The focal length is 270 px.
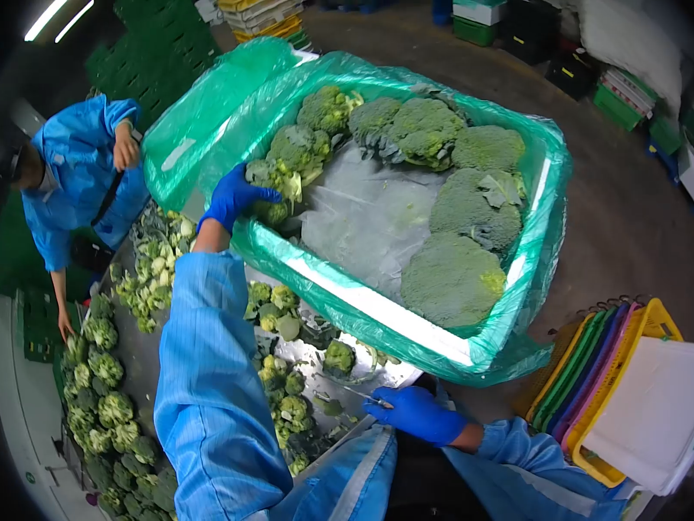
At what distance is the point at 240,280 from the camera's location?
0.33m

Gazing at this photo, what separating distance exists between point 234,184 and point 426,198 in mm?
331

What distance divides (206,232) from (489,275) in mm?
359

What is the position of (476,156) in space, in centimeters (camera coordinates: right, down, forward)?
(19.0, -15.3, 33.9)

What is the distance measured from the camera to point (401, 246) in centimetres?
44.0

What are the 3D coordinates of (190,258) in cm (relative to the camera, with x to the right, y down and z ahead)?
(-19.1, -0.3, 28.6)

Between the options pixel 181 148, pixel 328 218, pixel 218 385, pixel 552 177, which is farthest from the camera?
pixel 181 148

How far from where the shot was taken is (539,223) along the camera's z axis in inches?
10.92

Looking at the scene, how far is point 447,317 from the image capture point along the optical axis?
29.1 centimetres

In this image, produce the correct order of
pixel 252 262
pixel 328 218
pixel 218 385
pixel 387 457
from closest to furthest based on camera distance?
1. pixel 218 385
2. pixel 387 457
3. pixel 252 262
4. pixel 328 218

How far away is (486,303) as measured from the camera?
264mm

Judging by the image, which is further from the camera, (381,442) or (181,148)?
(181,148)

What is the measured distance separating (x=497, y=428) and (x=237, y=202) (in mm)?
523

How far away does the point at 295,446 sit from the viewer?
1.393 feet

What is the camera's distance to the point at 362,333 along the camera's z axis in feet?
1.03

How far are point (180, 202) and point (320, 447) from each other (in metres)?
0.66

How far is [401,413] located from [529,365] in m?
0.20

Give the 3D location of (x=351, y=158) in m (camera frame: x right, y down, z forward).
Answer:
(0.007, -0.216, 0.537)

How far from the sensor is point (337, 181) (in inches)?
20.75

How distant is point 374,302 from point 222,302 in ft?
0.61

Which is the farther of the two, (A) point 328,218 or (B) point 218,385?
(A) point 328,218

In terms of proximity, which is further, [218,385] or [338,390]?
[338,390]

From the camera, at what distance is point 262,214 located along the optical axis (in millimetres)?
443
